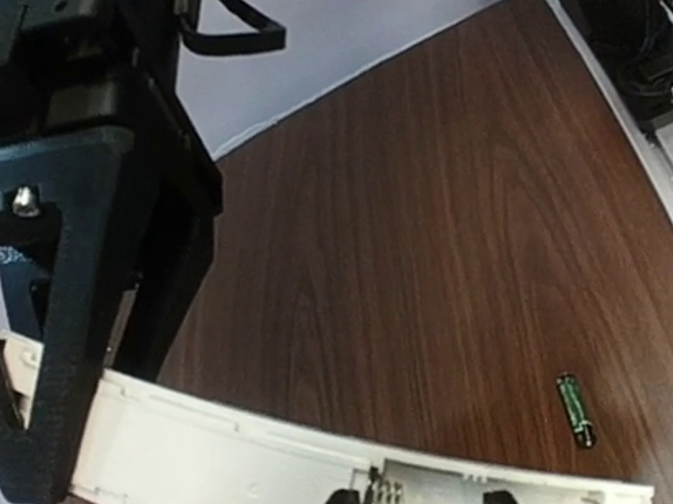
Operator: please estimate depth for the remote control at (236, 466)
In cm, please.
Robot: 10.3
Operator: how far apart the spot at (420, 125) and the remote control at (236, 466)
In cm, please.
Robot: 41.5
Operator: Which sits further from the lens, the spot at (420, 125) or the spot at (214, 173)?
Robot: spot at (420, 125)
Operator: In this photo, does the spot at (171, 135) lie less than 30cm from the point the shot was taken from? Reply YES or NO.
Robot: YES
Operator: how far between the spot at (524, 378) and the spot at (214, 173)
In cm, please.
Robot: 22.2
